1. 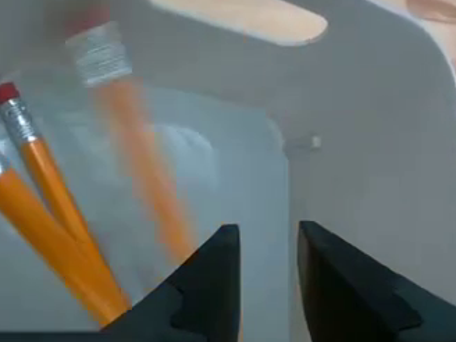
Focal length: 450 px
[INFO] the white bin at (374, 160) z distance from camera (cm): 16
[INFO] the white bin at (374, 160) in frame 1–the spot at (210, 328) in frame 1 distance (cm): 12
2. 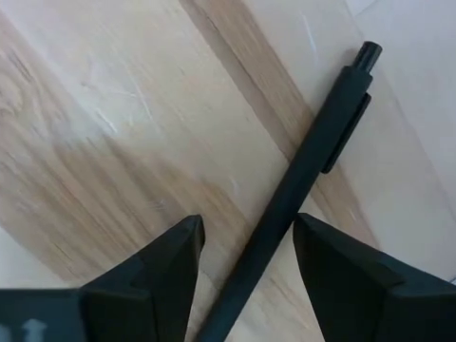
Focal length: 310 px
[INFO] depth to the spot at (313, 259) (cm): 9
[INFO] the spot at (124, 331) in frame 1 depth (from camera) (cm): 6
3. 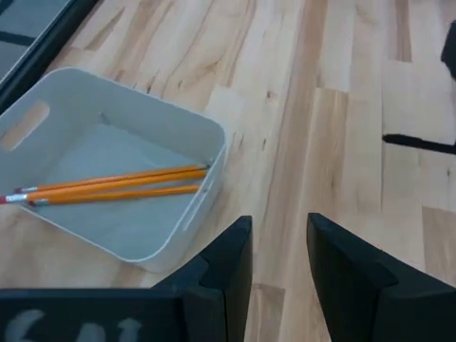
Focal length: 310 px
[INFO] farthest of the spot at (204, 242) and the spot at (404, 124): spot at (404, 124)
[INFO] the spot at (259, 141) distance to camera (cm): 36
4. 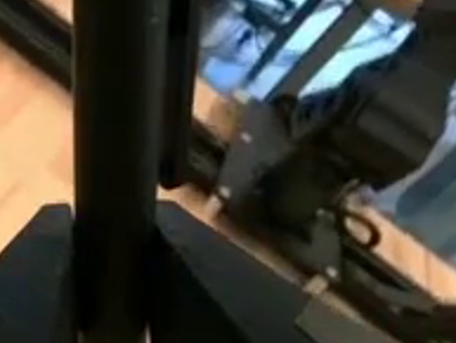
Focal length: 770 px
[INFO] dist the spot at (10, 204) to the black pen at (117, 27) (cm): 45
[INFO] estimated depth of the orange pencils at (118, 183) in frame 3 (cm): 30
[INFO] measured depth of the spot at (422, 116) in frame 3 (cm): 37
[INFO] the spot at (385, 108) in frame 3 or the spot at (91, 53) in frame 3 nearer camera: spot at (385, 108) in frame 3
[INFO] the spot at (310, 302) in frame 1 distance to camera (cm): 9
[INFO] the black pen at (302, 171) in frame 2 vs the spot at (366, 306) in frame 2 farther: black pen at (302, 171) in frame 2
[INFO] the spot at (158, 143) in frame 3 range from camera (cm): 36
